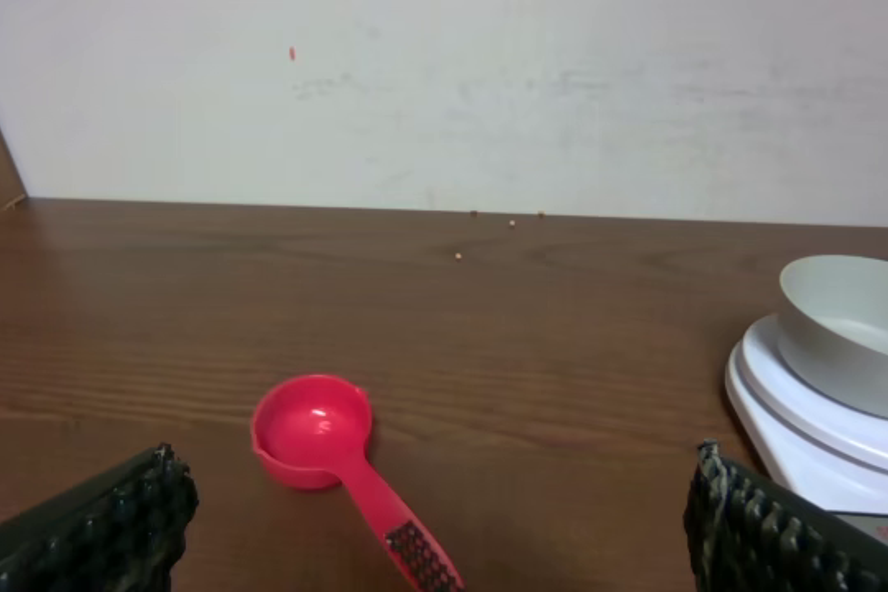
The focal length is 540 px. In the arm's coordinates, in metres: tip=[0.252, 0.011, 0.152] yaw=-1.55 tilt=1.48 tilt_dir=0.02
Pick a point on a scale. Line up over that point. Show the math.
Scale: pixel (877, 467)
Going straight down, the gripper lands: below the picture
Offset right in the picture ≈ 0.220 m
Offset up in the picture ≈ 0.120 m
Picture right, in the arm's axes = (cos(yaw), sin(yaw)) = (cos(-1.55), sin(-1.55)) = (0.021, -1.000)
Picture up, in the arm's axes = (-sin(yaw), cos(yaw)) = (1.000, 0.021)
Move = offset right × picture right + offset up × picture up = 0.220 × (0.021, -1.000) + 0.120 × (1.000, 0.021) = (0.125, -0.217) m
Target = tip + move = (0.252, 0.011) + (0.125, -0.217) = (0.377, -0.206) m
Distance to move = √(0.125² + (-0.217)²) = 0.250 m
Lined up already (within 0.02 m)? 0.250 ≥ 0.02, so no
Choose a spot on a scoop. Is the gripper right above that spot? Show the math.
Scoop: pixel (311, 421)
Going straight down, the gripper lands: below the picture
Offset right in the picture ≈ -0.076 m
Offset up in the picture ≈ 0.166 m
Picture right, in the arm's axes = (cos(yaw), sin(yaw)) = (cos(-1.55), sin(-1.55)) = (0.021, -1.000)
Picture up, in the arm's axes = (-sin(yaw), cos(yaw)) = (1.000, 0.021)
Move = offset right × picture right + offset up × picture up = -0.076 × (0.021, -1.000) + 0.166 × (1.000, 0.021) = (0.164, 0.079) m
Target = tip + move = (0.252, 0.011) + (0.164, 0.079) = (0.416, 0.090) m
Distance to move = √(0.164² + 0.079²) = 0.182 m
Lined up (within 0.02 m)? 0.182 ≥ 0.02, so no
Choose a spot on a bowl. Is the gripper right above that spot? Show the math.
Bowl: pixel (874, 313)
Going straight down, the gripper lands: below the picture
Offset right in the picture ≈ 0.279 m
Offset up in the picture ≈ 0.224 m
Picture right, in the arm's axes = (cos(yaw), sin(yaw)) = (cos(-1.55), sin(-1.55)) = (0.021, -1.000)
Picture up, in the arm's axes = (-sin(yaw), cos(yaw)) = (1.000, 0.021)
Move = offset right × picture right + offset up × picture up = 0.279 × (0.021, -1.000) + 0.224 × (1.000, 0.021) = (0.230, -0.274) m
Target = tip + move = (0.252, 0.011) + (0.230, -0.274) = (0.482, -0.263) m
Distance to move = √(0.230² + (-0.274)²) = 0.358 m
Lined up (within 0.02 m)? 0.358 ≥ 0.02, so no
